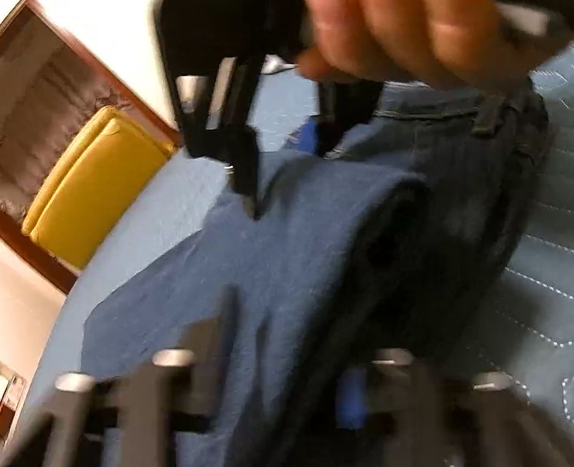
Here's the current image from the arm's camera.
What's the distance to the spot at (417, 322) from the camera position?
Depth: 0.13 m.
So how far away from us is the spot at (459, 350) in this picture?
It's 0.11 m away.
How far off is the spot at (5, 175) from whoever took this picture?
Roughly 3.00 m.
